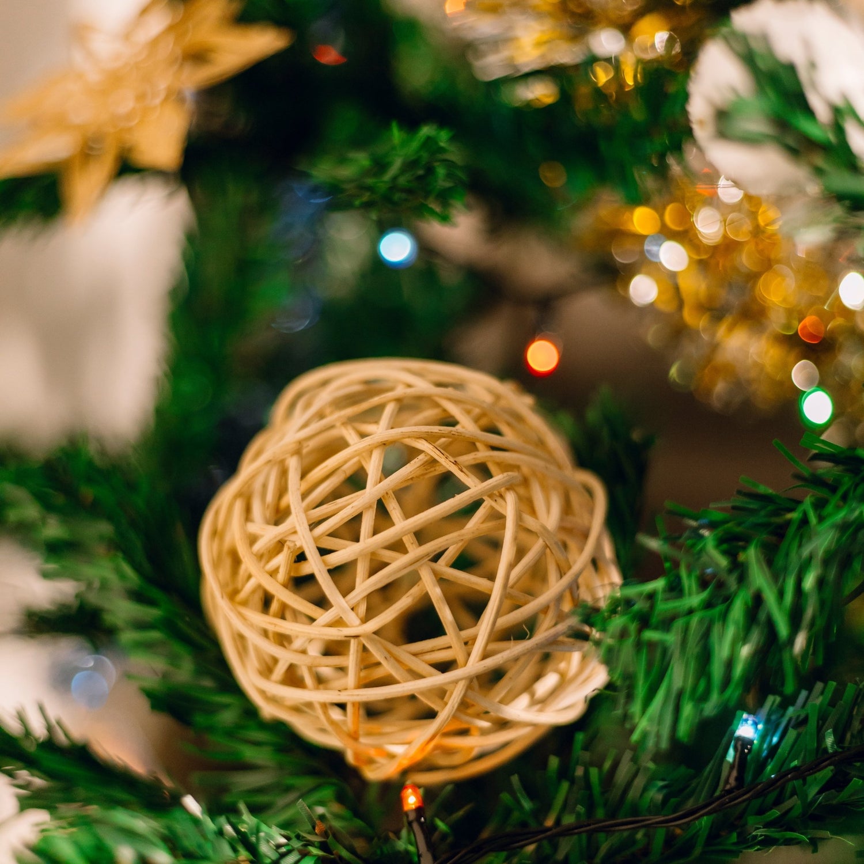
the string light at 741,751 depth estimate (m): 0.18
